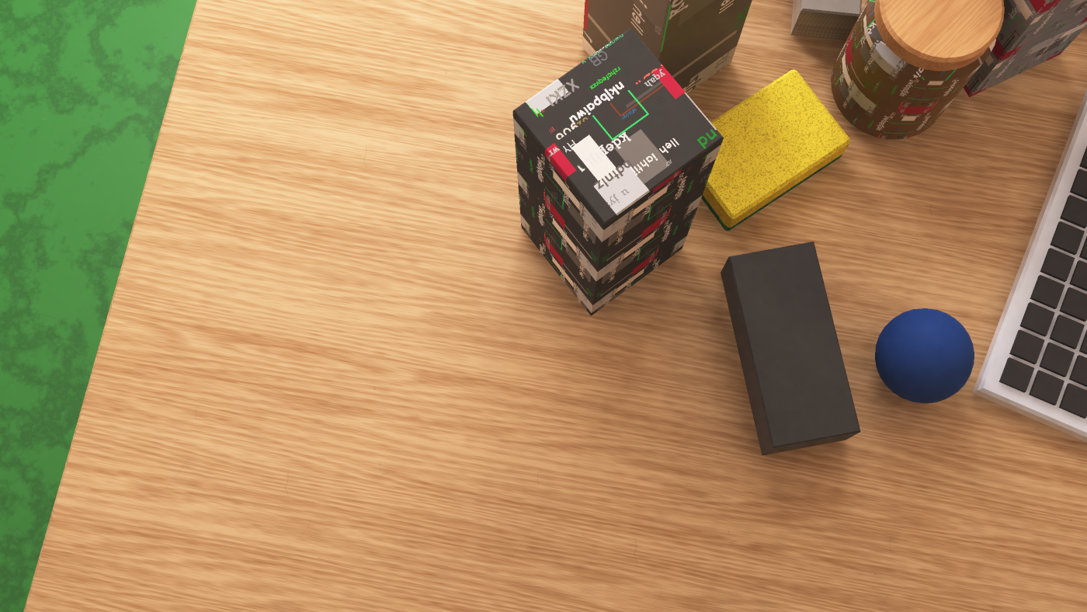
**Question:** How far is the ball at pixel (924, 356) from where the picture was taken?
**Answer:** The ball at pixel (924, 356) sits about 69.8 cm away.

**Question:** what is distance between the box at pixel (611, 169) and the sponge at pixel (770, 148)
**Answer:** Close to 20.9 cm.

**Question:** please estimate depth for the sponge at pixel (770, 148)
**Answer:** Looks like 75.8 cm.

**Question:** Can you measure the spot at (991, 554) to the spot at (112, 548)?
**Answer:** That's roughly 52.6 cm.

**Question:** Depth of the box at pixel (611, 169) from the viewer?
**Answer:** About 58.2 cm.

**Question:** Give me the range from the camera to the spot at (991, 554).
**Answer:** I'd estimate 72.5 cm.

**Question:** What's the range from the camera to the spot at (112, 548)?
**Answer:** Estimated at 72.8 cm.

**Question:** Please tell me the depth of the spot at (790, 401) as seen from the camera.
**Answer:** Roughly 70.9 cm from the viewpoint.

